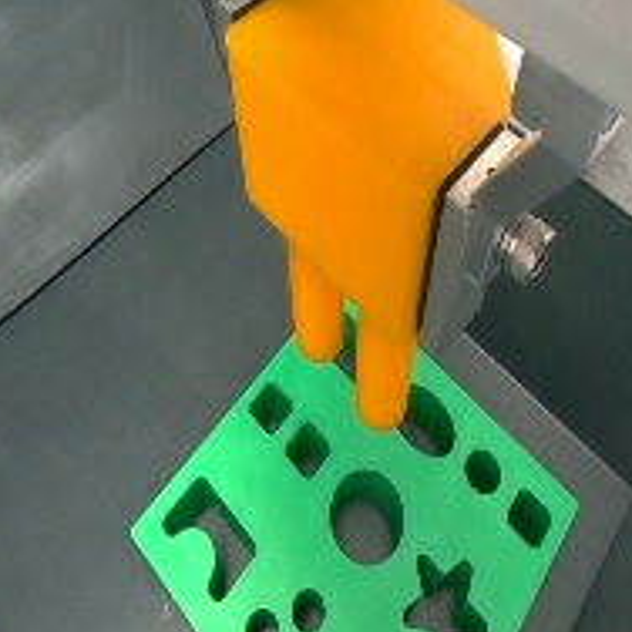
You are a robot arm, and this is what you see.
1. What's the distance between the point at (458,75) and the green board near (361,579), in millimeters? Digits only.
288
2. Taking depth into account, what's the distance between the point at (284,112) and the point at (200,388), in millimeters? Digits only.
360
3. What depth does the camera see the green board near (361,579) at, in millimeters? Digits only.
354
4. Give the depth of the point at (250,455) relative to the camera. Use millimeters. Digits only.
392
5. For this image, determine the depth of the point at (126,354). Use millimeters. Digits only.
485
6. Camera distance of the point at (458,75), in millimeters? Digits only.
129
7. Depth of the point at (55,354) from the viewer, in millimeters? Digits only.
485
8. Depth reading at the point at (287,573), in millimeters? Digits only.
356
